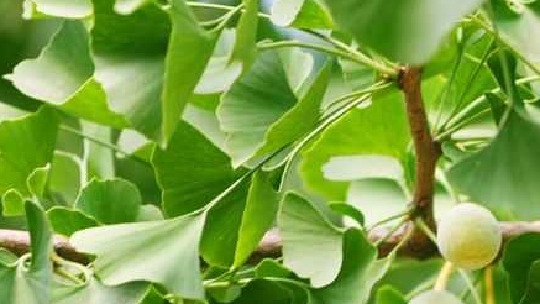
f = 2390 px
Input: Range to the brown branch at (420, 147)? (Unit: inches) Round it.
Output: 34 in
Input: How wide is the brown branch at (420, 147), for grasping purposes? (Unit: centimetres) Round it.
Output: 1 cm
